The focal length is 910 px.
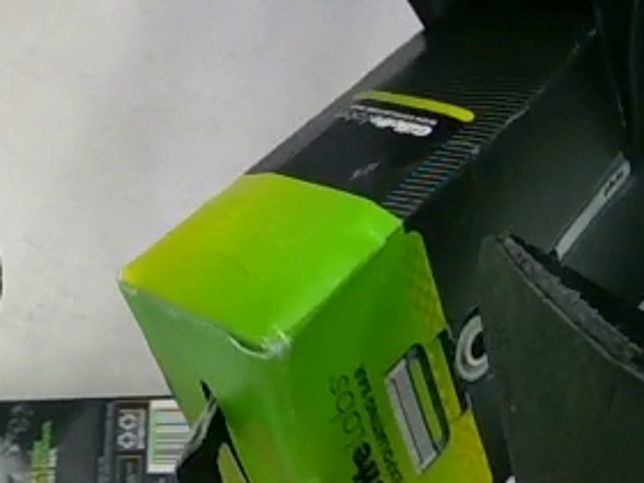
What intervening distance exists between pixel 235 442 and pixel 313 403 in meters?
0.029

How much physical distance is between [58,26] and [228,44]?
115mm

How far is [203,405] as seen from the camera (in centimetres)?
21.2

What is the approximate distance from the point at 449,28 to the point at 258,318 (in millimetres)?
121

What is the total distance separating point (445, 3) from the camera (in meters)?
0.276

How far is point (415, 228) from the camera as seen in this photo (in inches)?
7.96

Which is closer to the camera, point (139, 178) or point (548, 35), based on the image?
point (548, 35)

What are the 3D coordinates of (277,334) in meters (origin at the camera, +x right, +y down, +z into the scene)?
(-0.009, 0.018, 0.181)

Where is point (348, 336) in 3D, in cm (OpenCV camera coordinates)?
(0.5, 2.0, 19.4)

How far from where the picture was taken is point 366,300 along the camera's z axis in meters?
0.196

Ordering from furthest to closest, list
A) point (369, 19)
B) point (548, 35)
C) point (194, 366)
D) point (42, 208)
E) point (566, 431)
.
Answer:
point (369, 19), point (42, 208), point (548, 35), point (194, 366), point (566, 431)

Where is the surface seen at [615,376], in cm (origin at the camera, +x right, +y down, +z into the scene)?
(3.0, 1.4, 9.6)

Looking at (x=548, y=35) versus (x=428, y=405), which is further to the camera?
(x=548, y=35)

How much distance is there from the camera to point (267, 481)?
21.1 centimetres

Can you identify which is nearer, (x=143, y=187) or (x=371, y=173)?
(x=371, y=173)

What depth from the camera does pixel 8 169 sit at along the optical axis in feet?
1.793

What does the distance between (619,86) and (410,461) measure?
0.383 ft

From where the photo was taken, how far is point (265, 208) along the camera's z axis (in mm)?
211

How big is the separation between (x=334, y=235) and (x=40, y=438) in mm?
288

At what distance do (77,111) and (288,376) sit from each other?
16.35 inches

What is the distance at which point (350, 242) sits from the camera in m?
0.195

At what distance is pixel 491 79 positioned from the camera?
234mm

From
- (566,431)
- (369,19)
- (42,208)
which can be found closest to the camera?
(566,431)
